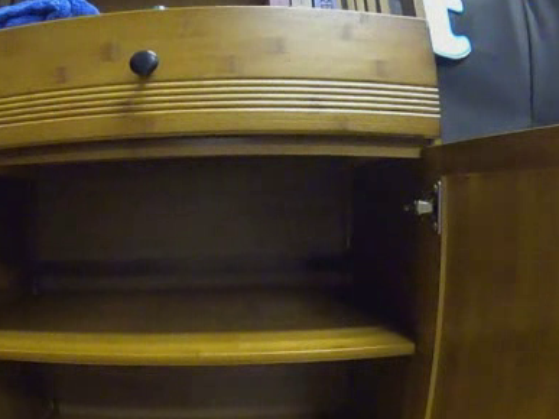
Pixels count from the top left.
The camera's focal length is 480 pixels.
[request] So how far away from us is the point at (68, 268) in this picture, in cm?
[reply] Approximately 70.4 centimetres.
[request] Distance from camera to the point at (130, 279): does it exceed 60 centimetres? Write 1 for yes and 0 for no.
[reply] 1
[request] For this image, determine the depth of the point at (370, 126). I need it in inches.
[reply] Approximately 16.6 inches.
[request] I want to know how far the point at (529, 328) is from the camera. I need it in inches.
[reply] Approximately 11.9 inches.
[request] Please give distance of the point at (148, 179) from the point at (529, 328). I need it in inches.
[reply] Approximately 23.8 inches.
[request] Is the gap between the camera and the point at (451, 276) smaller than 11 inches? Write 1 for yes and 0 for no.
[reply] 0
